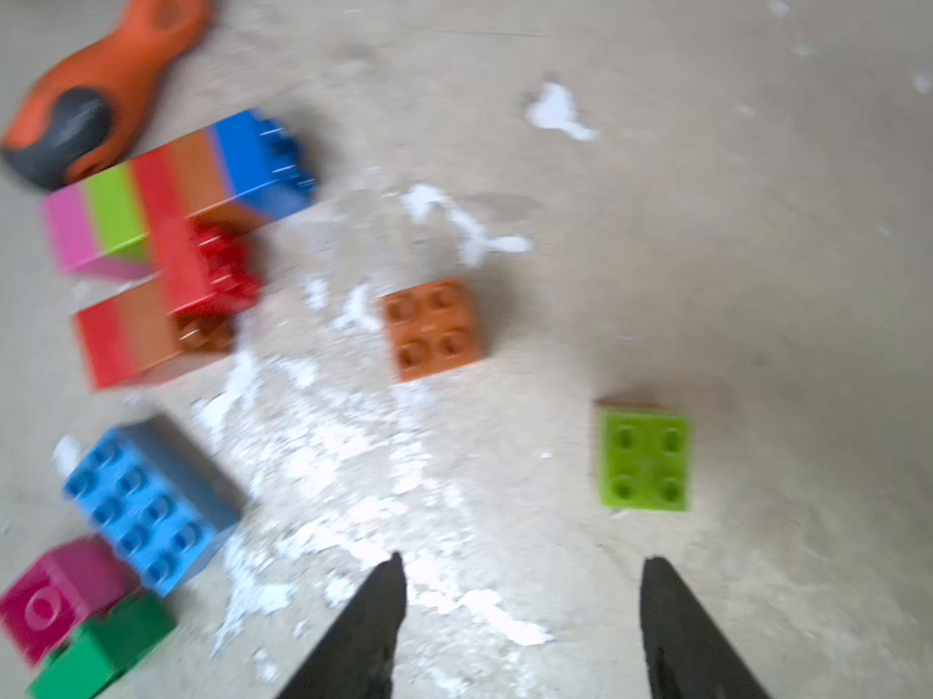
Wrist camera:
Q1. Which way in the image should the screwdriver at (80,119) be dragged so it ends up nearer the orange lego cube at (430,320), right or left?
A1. Right

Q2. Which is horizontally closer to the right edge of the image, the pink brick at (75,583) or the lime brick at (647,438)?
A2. The lime brick

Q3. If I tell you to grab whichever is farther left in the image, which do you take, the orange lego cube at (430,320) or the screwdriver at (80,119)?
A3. The screwdriver

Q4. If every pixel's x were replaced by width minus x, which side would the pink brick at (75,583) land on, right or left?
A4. Right

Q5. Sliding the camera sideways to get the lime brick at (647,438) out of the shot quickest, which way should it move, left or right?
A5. Left

